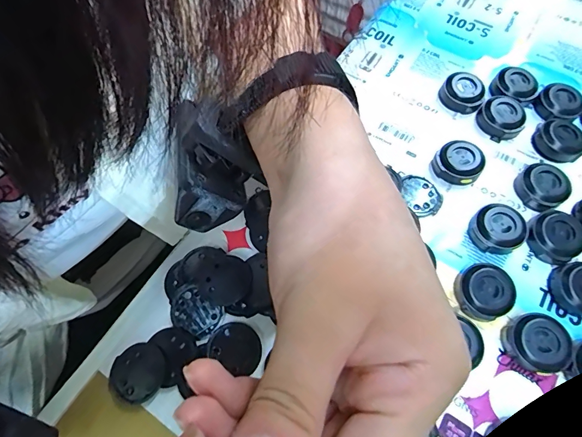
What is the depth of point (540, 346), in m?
0.196
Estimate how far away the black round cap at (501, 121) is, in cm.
27.1
